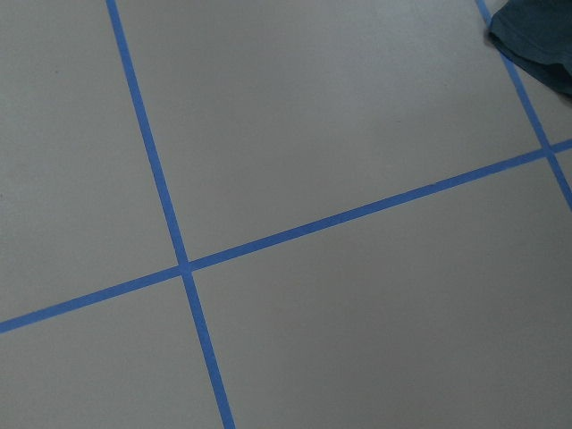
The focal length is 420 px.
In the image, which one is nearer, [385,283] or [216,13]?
[385,283]

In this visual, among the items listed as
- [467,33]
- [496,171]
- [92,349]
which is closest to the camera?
[92,349]

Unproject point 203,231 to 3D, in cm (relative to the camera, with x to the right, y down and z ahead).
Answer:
(-8.3, 1.5, 41.5)

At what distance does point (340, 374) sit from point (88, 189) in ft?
1.012

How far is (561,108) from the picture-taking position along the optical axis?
1.492 feet

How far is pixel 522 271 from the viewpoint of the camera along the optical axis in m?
0.420

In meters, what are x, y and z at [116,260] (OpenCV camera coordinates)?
(-0.166, 0.043, 0.407)

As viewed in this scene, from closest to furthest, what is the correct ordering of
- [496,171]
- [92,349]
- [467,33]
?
[92,349]
[496,171]
[467,33]

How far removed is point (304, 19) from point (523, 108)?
260 millimetres

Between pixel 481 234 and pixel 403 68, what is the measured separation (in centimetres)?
19.7

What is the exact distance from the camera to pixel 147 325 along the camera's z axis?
0.397m

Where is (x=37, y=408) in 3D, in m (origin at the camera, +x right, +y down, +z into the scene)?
(-0.230, 0.177, 0.380)

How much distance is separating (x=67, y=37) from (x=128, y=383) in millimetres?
366

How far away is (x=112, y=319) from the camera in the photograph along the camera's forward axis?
0.397 metres

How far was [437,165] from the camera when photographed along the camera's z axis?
0.437 m

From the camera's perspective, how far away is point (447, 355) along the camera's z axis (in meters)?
0.402

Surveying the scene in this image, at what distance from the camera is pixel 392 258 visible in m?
0.417

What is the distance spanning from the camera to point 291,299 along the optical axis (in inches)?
16.01

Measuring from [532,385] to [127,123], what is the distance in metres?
0.481

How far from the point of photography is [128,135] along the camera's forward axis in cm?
43.1

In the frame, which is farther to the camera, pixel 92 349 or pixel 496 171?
pixel 496 171

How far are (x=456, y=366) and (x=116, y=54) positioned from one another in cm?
47.4

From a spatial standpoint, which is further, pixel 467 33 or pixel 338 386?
pixel 467 33
